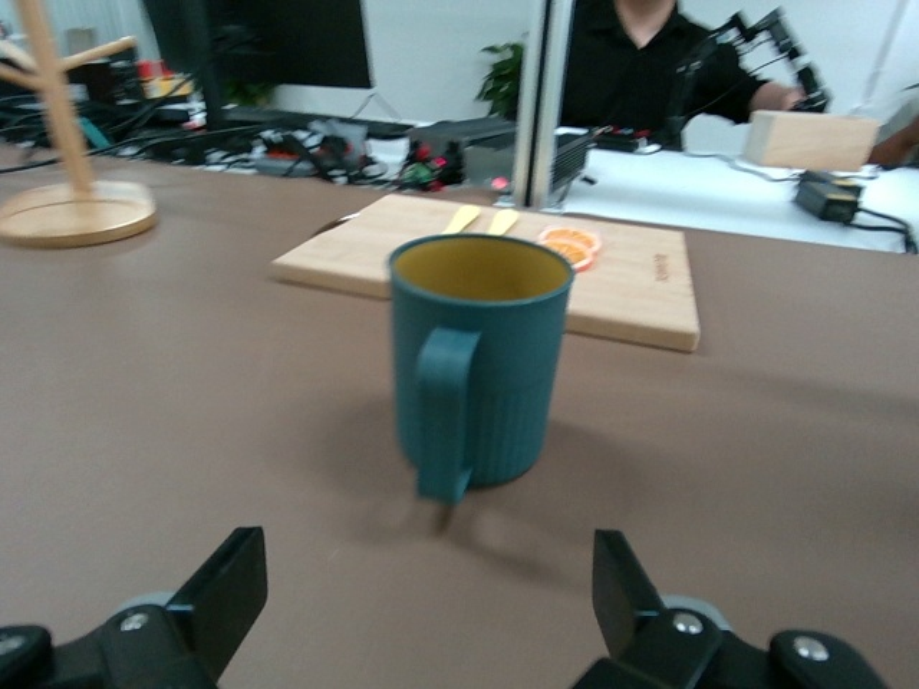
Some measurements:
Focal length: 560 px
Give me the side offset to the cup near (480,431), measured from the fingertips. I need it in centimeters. Should be 1.7 cm right.
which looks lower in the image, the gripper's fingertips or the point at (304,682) In the image, the point at (304,682) appears lower than the gripper's fingertips.
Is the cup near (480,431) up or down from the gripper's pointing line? It's up in the gripper's frame.
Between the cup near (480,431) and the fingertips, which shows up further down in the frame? In the frame, the fingertips appear further down.
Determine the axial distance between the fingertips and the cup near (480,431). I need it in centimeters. Roughly 7.3 cm ahead of the tips.
